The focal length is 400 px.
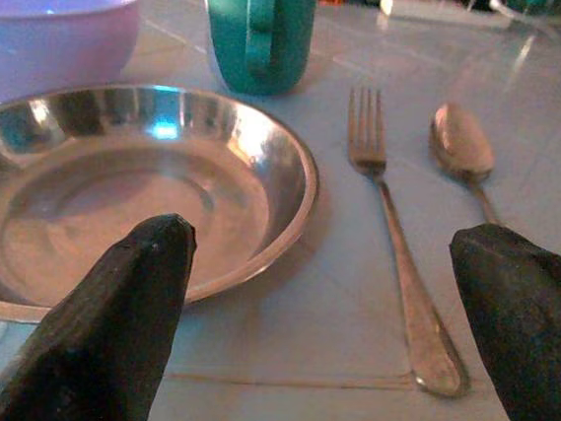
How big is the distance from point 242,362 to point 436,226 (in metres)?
0.122

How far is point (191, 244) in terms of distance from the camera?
0.319ft

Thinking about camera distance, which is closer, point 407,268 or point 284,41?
point 407,268

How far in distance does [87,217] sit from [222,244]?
0.062m

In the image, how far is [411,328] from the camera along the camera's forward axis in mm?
151

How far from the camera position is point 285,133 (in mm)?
200

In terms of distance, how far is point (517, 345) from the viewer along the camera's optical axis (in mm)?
72

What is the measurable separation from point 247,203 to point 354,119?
5.14 inches

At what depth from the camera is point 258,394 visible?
125 mm

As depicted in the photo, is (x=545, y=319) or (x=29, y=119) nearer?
(x=545, y=319)

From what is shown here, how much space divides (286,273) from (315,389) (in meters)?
0.049

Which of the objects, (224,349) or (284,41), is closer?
(224,349)

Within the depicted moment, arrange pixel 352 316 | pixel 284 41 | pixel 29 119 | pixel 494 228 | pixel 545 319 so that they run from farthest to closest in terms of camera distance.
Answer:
pixel 284 41 → pixel 29 119 → pixel 352 316 → pixel 494 228 → pixel 545 319

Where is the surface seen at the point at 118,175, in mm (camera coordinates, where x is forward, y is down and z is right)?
(200, -17, -81)

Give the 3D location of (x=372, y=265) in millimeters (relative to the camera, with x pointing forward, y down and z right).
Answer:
(175, 24, 40)

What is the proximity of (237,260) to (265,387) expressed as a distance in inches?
2.05

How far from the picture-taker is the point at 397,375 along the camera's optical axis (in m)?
0.136

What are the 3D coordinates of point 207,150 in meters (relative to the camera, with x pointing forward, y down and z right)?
(0.217, -0.033, -0.039)

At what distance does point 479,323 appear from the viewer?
8.5 cm

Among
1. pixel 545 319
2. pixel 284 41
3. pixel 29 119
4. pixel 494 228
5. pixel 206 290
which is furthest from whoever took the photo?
pixel 284 41

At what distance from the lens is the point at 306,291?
6.29 inches

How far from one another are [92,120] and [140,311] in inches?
6.79

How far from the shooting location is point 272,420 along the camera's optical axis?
0.393ft
